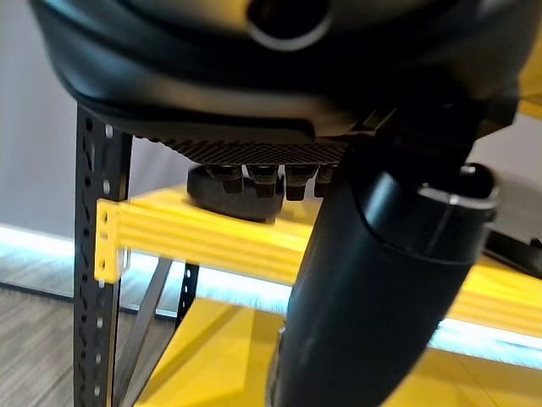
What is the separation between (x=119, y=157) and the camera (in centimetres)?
29.8

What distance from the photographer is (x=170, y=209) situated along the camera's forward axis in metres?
0.329

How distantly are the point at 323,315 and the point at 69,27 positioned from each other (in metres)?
0.079

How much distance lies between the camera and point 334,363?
0.071m

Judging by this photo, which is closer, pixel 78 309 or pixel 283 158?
pixel 283 158

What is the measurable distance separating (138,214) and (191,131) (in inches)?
11.44

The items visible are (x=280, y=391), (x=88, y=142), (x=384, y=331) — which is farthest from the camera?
(x=88, y=142)

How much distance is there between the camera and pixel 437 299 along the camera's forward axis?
57 mm

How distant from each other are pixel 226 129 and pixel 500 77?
57mm

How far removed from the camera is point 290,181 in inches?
5.44

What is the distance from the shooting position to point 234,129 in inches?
2.42

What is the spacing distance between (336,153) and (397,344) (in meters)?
0.055

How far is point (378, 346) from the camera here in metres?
0.065

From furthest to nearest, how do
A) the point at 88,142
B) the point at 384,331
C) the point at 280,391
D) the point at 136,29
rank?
the point at 88,142, the point at 280,391, the point at 384,331, the point at 136,29

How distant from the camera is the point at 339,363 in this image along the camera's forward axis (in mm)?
71

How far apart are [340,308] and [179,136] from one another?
5.9 centimetres

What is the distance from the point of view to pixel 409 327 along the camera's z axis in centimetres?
6.1

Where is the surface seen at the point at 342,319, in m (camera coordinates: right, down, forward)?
(0.015, 0.027, 0.065)

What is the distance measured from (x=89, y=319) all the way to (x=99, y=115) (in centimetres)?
41.4

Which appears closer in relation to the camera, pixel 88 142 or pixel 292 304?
pixel 292 304

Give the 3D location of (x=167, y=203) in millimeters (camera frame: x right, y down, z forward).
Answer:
(-157, -14, 349)

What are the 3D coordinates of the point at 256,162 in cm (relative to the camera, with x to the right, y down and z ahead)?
(-1.0, -1.9, 9.5)

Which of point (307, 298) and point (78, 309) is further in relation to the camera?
point (78, 309)
